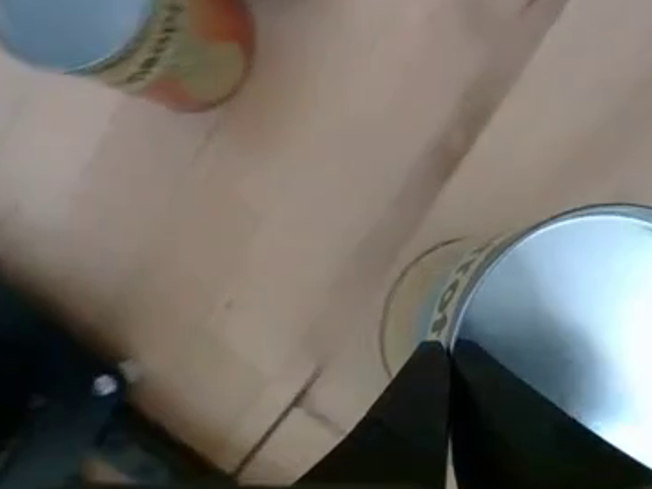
Pixel (218, 122) is at a depth of 29.9 centimetres.
From where the picture was taken, pixel (247, 448) is about 31.0 centimetres away.
The camera's distance to pixel (329, 53) comes out to 28.4 centimetres.
When pixel (576, 364) and pixel (396, 171) are compared by distance to the camera, the closer is pixel (576, 364).
